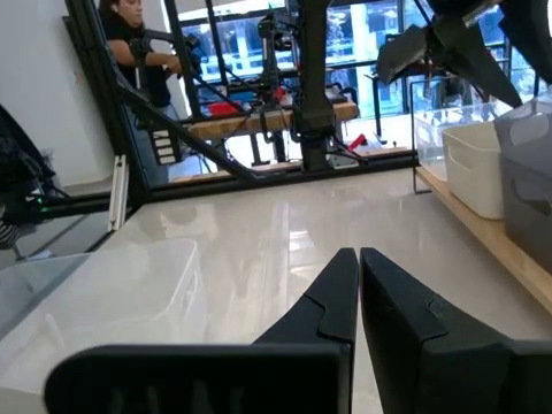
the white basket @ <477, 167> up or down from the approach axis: down
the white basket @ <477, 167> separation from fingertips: 346 mm
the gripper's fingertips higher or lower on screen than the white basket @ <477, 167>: lower
